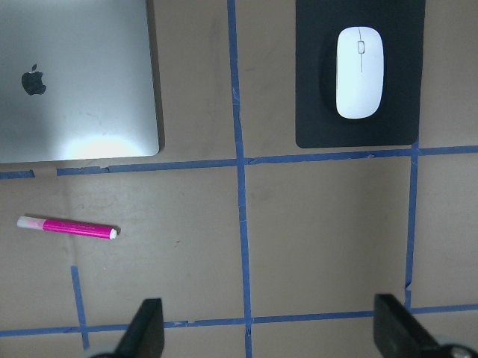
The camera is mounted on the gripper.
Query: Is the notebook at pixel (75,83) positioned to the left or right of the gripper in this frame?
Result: left
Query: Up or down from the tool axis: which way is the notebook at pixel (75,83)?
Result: up
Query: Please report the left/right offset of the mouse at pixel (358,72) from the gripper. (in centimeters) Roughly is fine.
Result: 13 right
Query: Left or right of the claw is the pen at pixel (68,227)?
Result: left
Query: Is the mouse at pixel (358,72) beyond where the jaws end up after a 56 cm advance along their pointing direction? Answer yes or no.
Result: No
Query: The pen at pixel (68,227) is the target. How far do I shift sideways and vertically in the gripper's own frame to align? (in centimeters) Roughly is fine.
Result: 25 left / 4 down
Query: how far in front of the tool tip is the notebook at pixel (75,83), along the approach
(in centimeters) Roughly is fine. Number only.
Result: 29
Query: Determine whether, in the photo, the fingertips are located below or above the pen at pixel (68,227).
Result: Below
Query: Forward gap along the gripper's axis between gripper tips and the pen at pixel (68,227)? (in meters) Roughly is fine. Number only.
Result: 0.30
